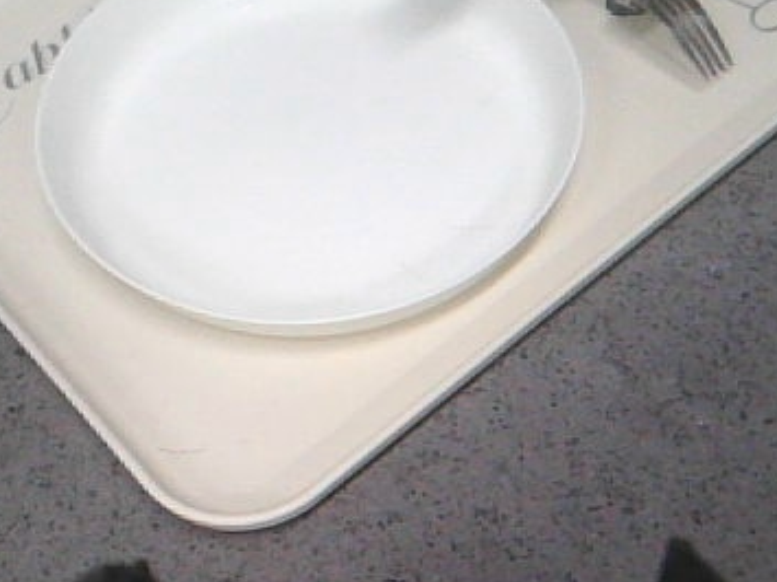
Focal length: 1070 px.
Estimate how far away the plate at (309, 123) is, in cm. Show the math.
Real span ≈ 18.2 cm
Edge pixels: (38, 127), (581, 127)
Span in the image = 581 − 38 = 543 px
Distance from the camera = focal length × real span / span in the image = 1070 × 18.2 / 543 = 35.9 cm
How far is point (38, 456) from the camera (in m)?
0.322
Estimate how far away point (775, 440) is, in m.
0.317
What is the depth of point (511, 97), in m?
0.380
